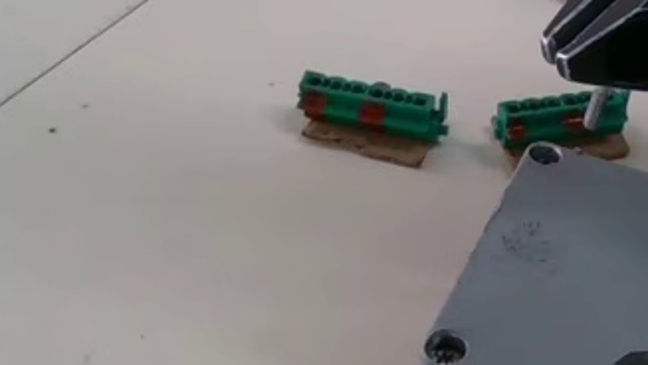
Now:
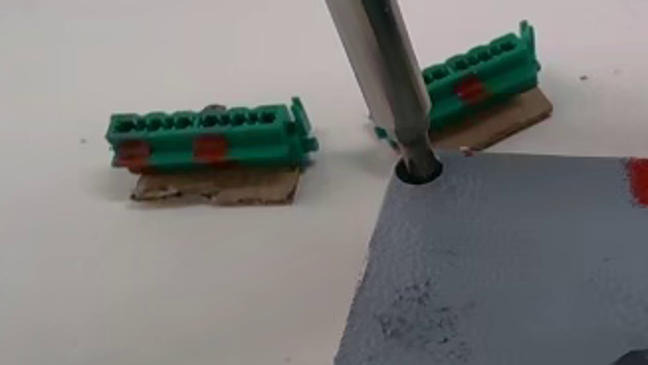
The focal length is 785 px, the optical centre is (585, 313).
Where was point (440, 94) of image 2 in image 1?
[550, 118]
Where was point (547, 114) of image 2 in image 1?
[624, 154]
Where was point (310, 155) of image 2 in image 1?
[440, 138]
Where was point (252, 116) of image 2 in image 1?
[409, 97]
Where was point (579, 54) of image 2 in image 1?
out of view
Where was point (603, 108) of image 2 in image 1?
out of view
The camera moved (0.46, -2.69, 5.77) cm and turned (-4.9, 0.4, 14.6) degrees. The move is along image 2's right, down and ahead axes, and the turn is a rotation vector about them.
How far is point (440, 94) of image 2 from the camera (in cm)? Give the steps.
Match in image 1: (550, 118)
Lens distortion: small
With the camera's turn undone = (550, 118) rotated by (4.9, -0.4, -14.6) degrees = (486, 62)
Parallax in x = 486 - 440 = 46 px
Pixels from centre = 486 - 585 = -99 px
Depth = (focal length * move right - pixels from centre * move ahead) / parallax = (785 * 0.46 - (-99) * 5.77) / 46 = (361.1 - (-571.23)) / 46 = 932.33 / 46 = 20.3 cm
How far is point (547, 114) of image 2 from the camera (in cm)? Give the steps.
Match in image 1: (624, 154)
Lens distortion: small
With the camera's turn undone = (624, 154) rotated by (4.9, -0.4, -14.6) degrees = (568, 79)
Parallax in y = 79 - 114 = -35 px
Pixels from centre = 79 - 313 = -234 px
Depth = (focal length * move down - pixels from centre * move ahead) / parallax = (785 * (-2.69) - (-234) * 5.77) / (-35) = (-2111.65 - (-1350.18)) / (-35) = -761.47 / (-35) = 21.8 cm
